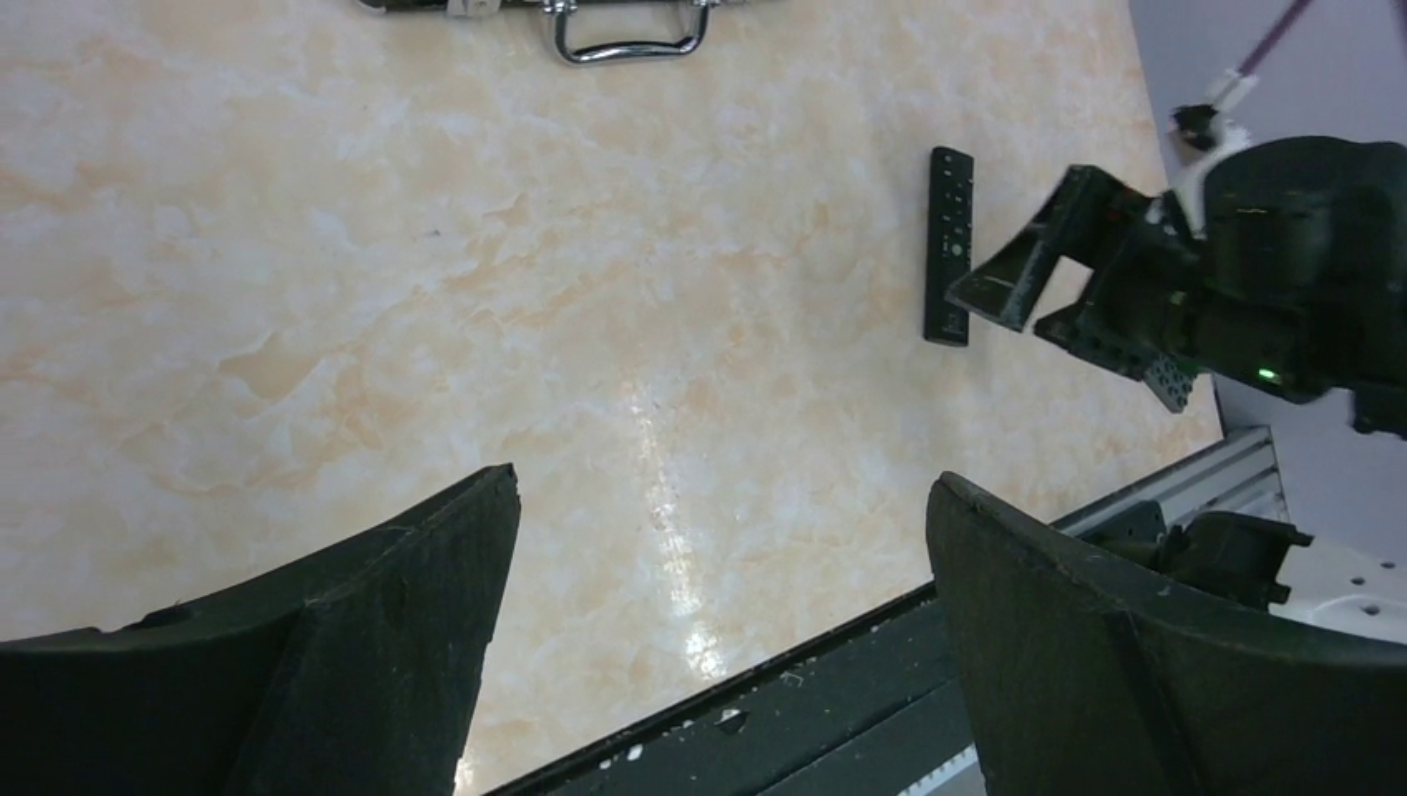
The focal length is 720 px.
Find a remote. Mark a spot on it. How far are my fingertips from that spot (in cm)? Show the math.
Where the fingertips would meet: at (715, 491), depth ≈ 14.9 cm
Remote: at (949, 166), depth ≈ 55.1 cm
Forward = object depth − fingertip depth = 55.1 − 14.9 = 40.2 cm
Right of the fingertips ≈ 18.1 cm
Down from the fingertips ≈ -19.8 cm
Distance = √(forward² + right² + down²) = √(40.2² + 18.1² + (-19.8)²) = 48.3 cm
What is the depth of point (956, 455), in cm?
54.6
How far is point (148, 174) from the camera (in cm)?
33.2
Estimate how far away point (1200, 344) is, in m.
0.37
